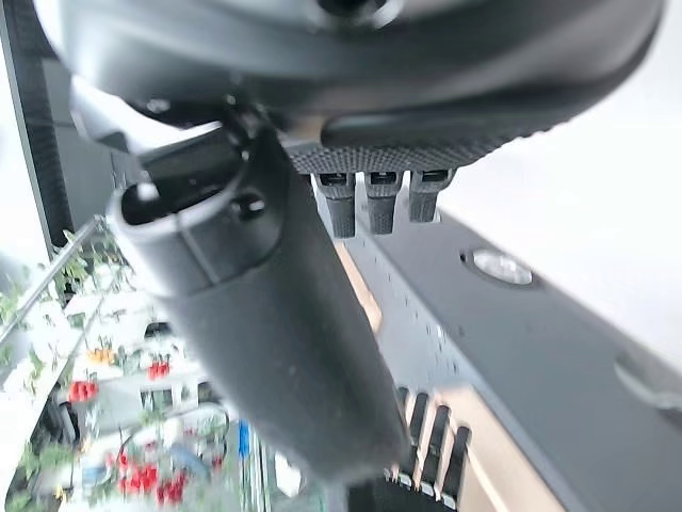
Point (253,339) — depth?

6.4 centimetres

Which is the far one, point (95,107) or point (342,207)?

point (342,207)

what is distance of point (255,390) to the camera

7.0 centimetres

which is deeper point (458,360) or point (318,179)

point (458,360)

In this picture, how far from the camera is point (285,376)?

6.9 centimetres

